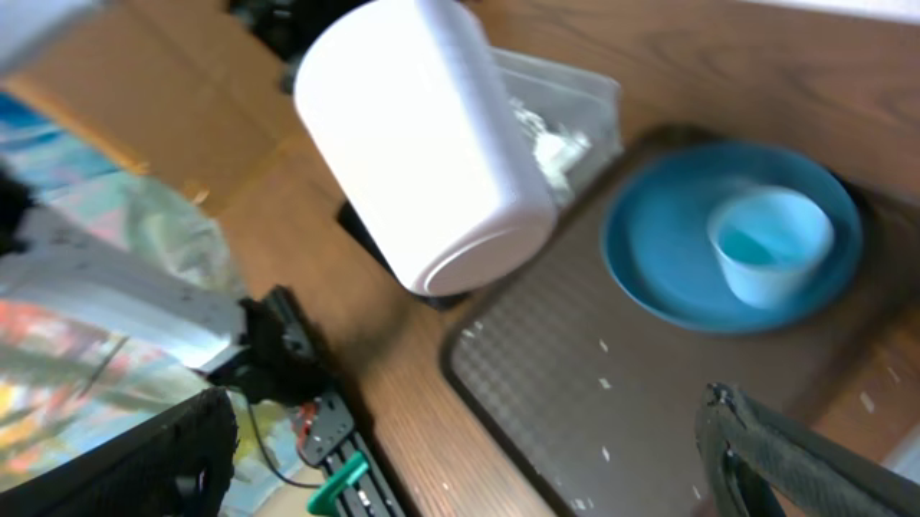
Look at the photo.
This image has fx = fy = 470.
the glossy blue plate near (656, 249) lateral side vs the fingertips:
Right.
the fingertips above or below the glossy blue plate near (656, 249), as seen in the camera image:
Below.
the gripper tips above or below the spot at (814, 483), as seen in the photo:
Above.
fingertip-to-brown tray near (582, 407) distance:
381 mm.
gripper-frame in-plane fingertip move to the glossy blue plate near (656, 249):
206 mm right / 123 mm down.
